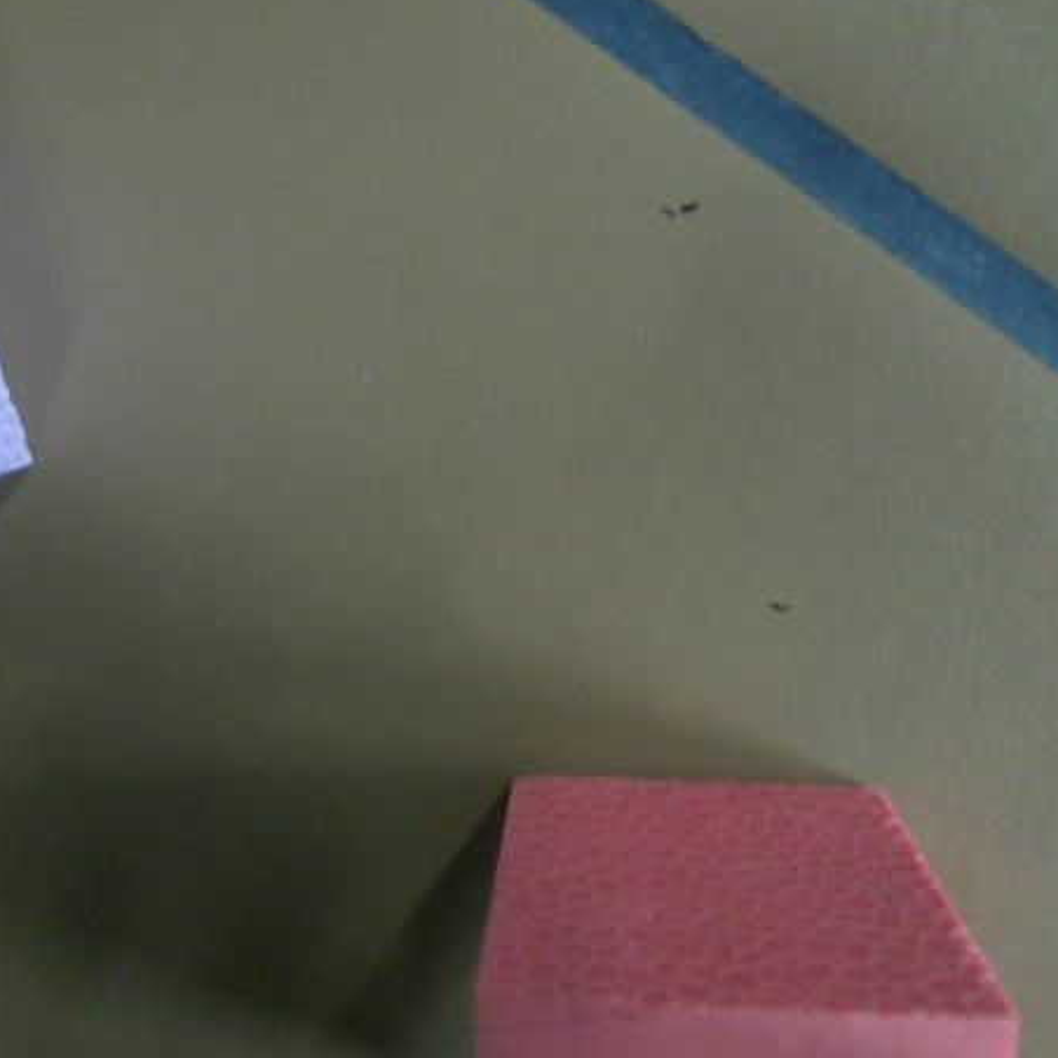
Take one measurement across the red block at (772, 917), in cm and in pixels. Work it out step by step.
True span ≈ 5.9 cm
Opposite edges: (491, 917), (958, 917)
Span in pixels = 958 - 491 = 467 px
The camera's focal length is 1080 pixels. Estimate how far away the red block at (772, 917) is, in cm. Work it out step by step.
Distance = focal length · true span / span in pixels = 1080 · 5.9 / 467 = 13.6 cm
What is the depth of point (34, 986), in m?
0.190
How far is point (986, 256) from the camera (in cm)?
16.6
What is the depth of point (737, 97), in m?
0.165
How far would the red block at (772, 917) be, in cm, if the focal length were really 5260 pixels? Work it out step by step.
Distance = focal length · true span / span in pixels = 5260 · 5.9 / 467 = 66.5 cm
